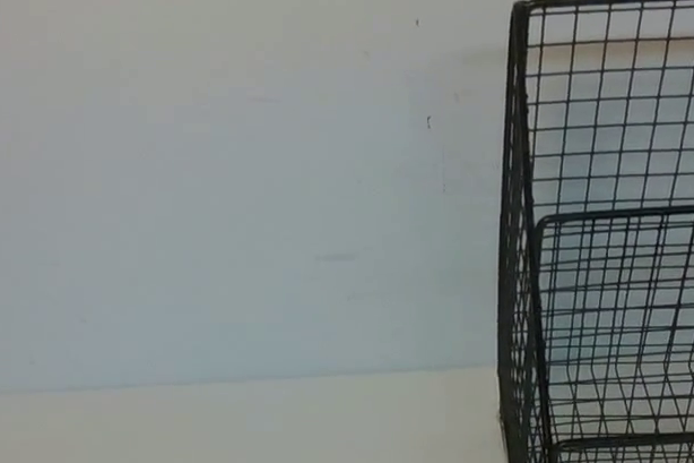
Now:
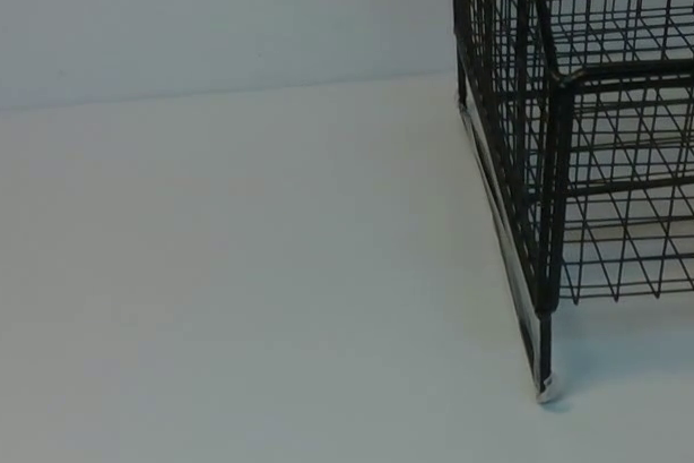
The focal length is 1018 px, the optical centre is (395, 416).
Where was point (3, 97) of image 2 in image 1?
[99, 378]
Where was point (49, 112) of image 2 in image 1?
[138, 390]
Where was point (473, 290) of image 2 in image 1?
out of view
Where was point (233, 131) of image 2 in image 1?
[300, 428]
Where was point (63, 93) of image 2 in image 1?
[151, 375]
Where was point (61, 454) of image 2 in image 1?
out of view
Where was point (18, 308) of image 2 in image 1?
out of view
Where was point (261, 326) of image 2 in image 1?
out of view
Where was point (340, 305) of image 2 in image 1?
out of view
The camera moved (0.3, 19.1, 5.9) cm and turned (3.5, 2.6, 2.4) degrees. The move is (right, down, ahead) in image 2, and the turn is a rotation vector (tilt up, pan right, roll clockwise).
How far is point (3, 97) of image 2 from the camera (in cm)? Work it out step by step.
Same point in image 1: (99, 378)
Lens distortion: small
With the camera's turn undone = (99, 378) rotated by (-3.5, -2.6, -2.4) degrees = (48, 454)
Disparity in y = 454 - 97 = 357 px
Pixels from centre = 454 - 416 = 38 px
Depth = (focal length * move down - pixels from centre * move ahead) / disparity = (1018 * 19.1 - 38 * 5.9) / 357 = (19443.8 - 224.2) / 357 = 19219.6 / 357 = 53.8 cm
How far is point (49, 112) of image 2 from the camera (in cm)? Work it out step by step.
Same point in image 1: (138, 390)
Lens distortion: small
With the camera's turn undone = (138, 390) rotated by (-3.5, -2.6, -2.4) degrees = (89, 464)
Disparity in y = 464 - 112 = 352 px
Pixels from centre = 464 - 416 = 48 px
Depth = (focal length * move down - pixels from centre * move ahead) / disparity = (1018 * 19.1 - 48 * 5.9) / 352 = (19443.8 - 283.2) / 352 = 19160.6 / 352 = 54.4 cm
